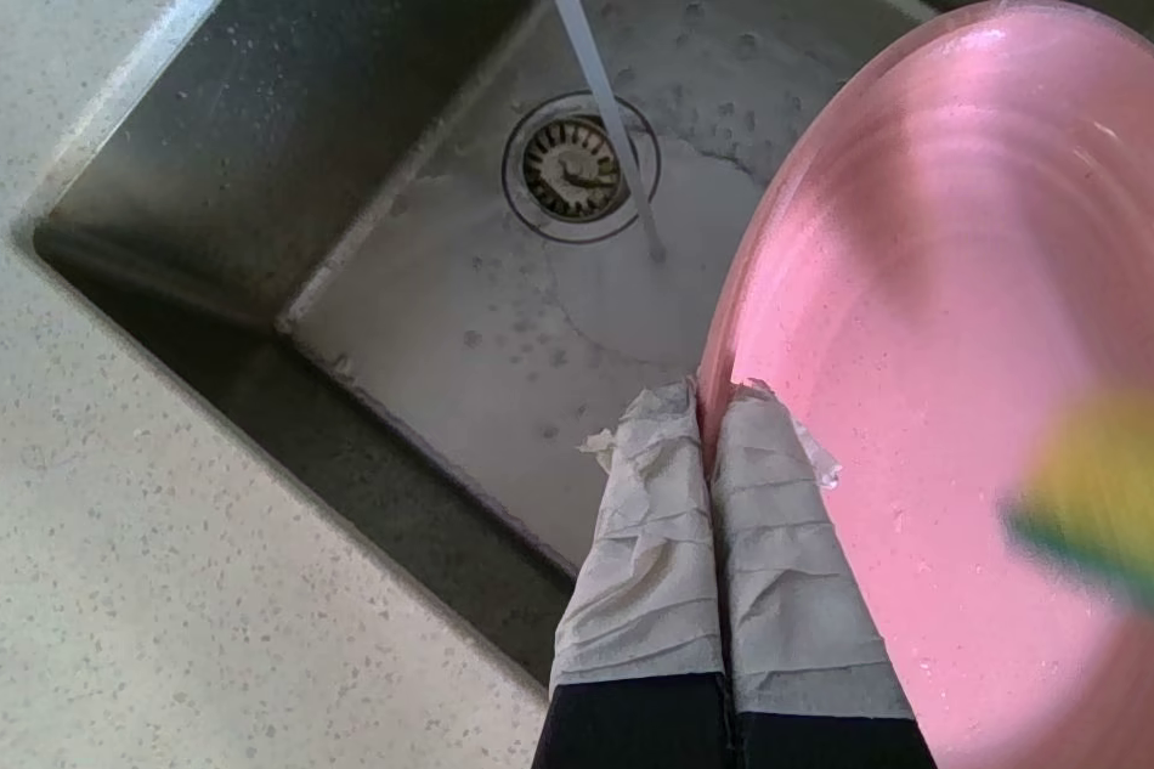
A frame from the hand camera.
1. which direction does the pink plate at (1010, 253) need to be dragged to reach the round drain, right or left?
Left.
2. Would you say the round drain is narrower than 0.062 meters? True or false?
False.
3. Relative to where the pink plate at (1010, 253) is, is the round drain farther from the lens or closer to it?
Farther.
